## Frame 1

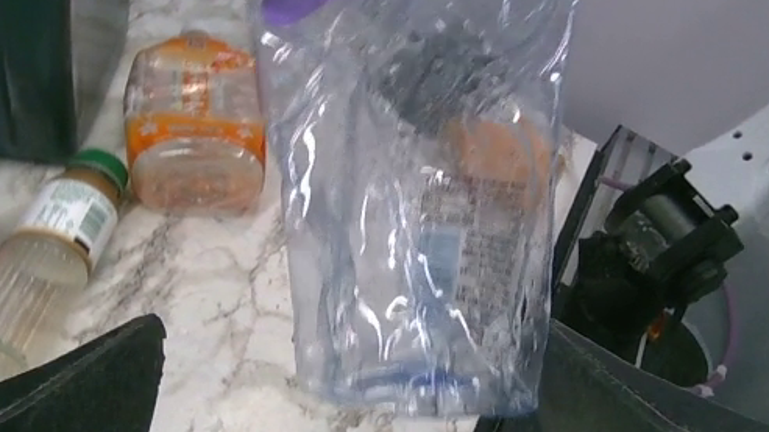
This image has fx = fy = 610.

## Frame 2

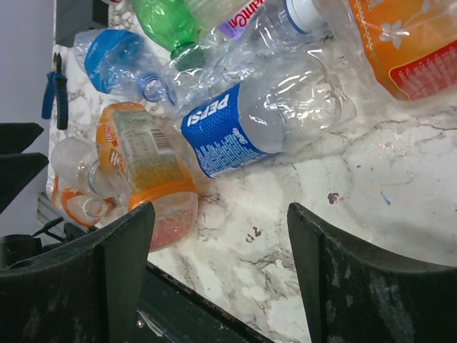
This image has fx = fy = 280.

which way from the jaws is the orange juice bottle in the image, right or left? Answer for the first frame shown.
left
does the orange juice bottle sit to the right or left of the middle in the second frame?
left
